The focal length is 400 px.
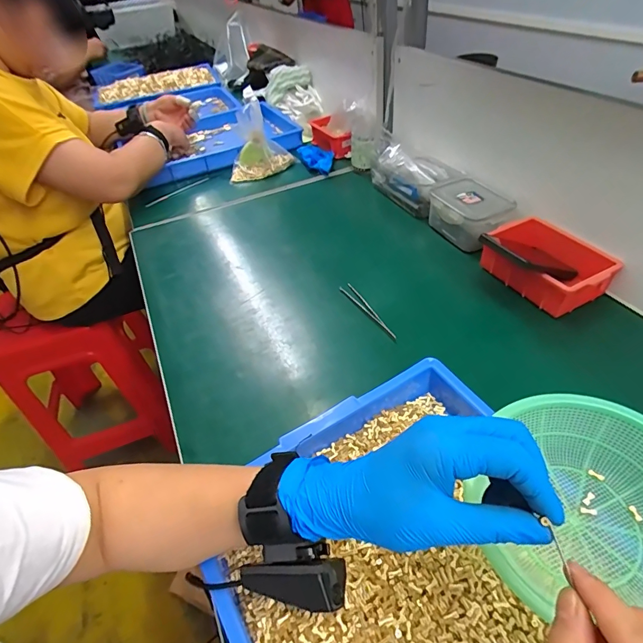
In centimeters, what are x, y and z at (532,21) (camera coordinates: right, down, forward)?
(72.7, -103.2, 137.1)

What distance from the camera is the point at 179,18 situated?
88.96 inches

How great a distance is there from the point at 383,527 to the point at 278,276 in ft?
1.557

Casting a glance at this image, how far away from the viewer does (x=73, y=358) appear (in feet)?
3.355

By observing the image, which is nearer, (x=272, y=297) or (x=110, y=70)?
(x=272, y=297)

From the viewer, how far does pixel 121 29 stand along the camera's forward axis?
2.045 meters

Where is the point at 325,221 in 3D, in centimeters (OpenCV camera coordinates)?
(0.8, -18.6, 74.3)

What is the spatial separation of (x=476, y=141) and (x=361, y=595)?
68.8 cm

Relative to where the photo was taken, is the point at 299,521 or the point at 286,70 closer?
the point at 299,521

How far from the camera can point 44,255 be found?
34.01 inches

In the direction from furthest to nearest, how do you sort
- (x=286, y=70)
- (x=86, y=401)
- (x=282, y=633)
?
(x=86, y=401) > (x=286, y=70) > (x=282, y=633)

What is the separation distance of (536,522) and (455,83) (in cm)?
67.3

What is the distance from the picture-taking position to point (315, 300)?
588 millimetres

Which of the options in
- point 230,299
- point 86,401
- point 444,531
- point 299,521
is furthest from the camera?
point 86,401

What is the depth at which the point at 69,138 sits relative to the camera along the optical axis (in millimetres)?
715

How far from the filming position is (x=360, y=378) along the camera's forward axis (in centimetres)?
48.6

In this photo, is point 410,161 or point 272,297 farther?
point 410,161

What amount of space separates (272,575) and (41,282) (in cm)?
88.5

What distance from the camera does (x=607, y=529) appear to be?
30.2 cm

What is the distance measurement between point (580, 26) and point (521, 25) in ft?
0.631

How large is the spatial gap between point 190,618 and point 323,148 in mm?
1215

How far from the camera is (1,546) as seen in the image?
0.224 metres

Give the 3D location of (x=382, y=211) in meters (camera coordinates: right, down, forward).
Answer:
(0.120, -0.216, 0.781)
